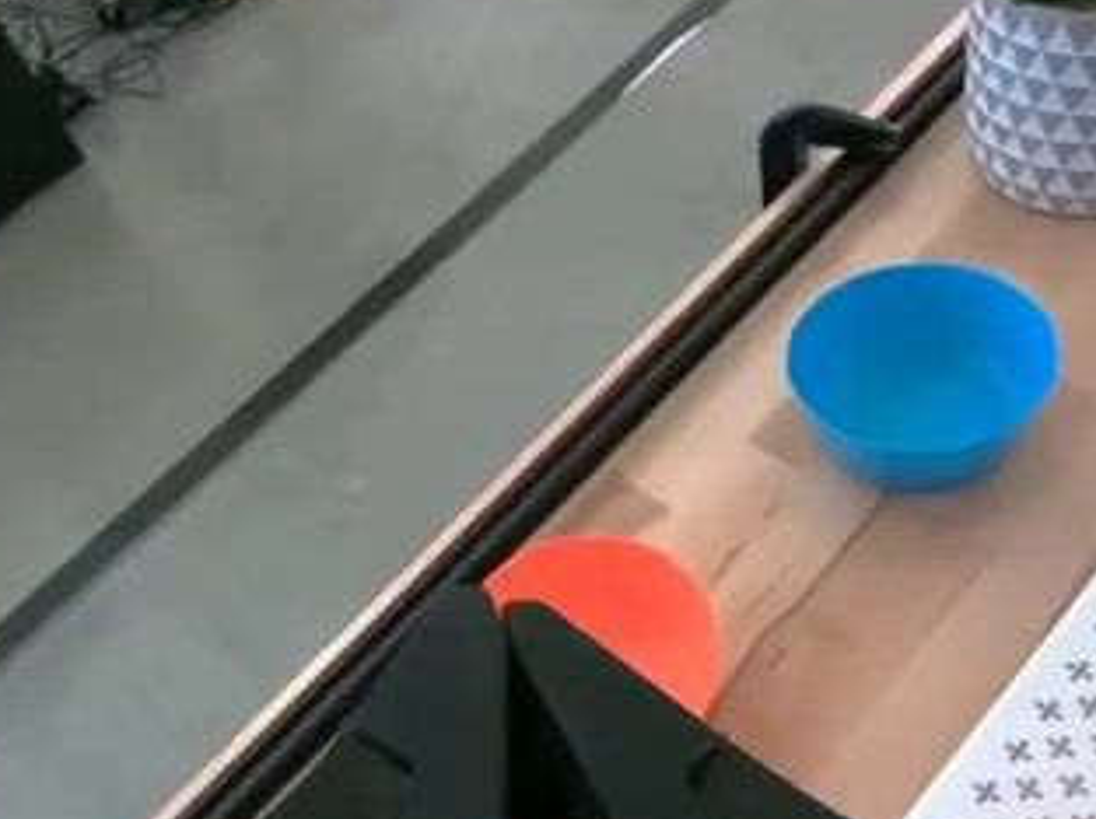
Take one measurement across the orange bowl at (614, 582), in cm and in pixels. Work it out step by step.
Real size ≈ 9.8 cm
Edges: (527, 548), (716, 654)
Size in the image = sqrt((716 - 527)^2 + (654 - 548)^2) = 217 px
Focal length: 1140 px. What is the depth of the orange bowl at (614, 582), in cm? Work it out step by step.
Distance = focal length * real size / size in the image = 1140 * 9.8 / 217 = 51.5 cm
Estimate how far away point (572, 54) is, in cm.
240.0
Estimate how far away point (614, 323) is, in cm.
186.1
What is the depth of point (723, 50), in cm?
225.7
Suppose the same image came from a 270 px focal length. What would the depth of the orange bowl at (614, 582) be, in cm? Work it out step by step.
Distance = focal length * real size / size in the image = 270 * 9.8 / 217 = 12.2 cm
